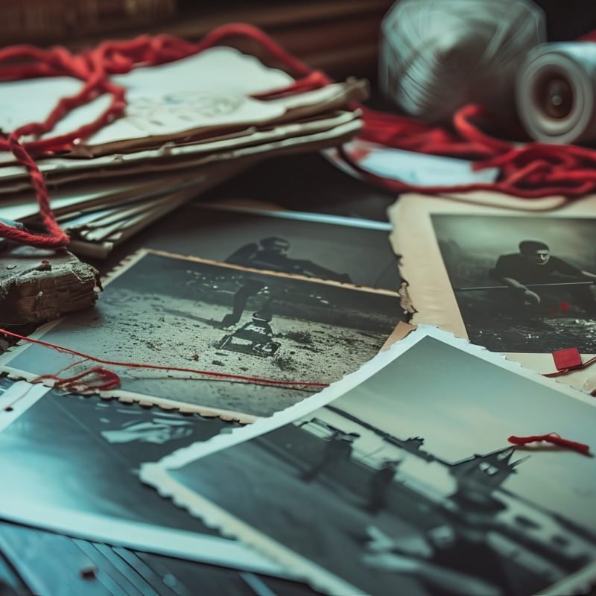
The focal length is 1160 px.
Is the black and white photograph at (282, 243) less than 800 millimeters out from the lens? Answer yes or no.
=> Yes.
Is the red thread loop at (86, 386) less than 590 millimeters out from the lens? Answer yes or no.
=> Yes.
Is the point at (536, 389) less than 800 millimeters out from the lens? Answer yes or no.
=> Yes.
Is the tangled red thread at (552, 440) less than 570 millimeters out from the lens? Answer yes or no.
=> Yes.
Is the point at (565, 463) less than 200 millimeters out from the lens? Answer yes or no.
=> No.
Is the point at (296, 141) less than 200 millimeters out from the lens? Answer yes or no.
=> No.
